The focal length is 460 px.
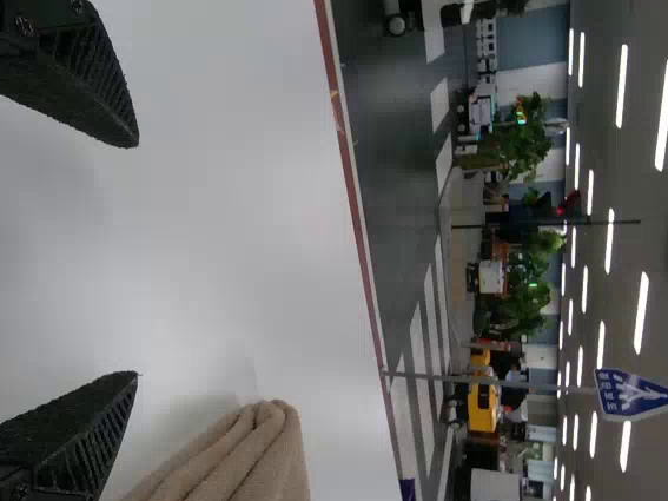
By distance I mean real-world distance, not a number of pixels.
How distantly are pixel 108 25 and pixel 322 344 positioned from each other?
0.371 meters

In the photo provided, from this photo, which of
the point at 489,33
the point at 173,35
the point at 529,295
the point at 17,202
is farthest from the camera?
the point at 489,33

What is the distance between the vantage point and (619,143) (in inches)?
292.08

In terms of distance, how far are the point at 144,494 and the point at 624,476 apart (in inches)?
329.64

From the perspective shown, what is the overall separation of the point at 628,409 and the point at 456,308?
16.451 ft

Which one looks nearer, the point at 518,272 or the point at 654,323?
the point at 654,323

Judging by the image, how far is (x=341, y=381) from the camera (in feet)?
1.874

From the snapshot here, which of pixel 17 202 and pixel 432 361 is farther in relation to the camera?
pixel 432 361

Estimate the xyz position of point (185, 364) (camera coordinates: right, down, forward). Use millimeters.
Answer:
(-100, 77, 307)

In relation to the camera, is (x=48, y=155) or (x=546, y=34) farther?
(x=546, y=34)

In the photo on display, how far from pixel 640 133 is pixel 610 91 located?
1.943 meters

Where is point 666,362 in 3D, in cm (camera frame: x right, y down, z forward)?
(386.4, 130.5, 542.9)

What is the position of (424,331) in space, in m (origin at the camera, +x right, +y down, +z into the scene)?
(1.094, 0.985, 5.618)

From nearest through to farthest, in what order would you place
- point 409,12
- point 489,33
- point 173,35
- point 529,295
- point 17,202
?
1. point 17,202
2. point 173,35
3. point 409,12
4. point 529,295
5. point 489,33

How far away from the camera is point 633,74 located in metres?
6.713

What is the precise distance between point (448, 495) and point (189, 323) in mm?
8152

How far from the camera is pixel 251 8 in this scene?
0.390 m

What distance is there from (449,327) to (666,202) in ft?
10.991

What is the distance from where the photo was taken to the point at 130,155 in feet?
0.865

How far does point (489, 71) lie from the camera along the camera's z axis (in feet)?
41.859

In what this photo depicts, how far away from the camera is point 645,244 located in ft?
20.273

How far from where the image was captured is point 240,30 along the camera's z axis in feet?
1.229

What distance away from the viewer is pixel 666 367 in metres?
5.428
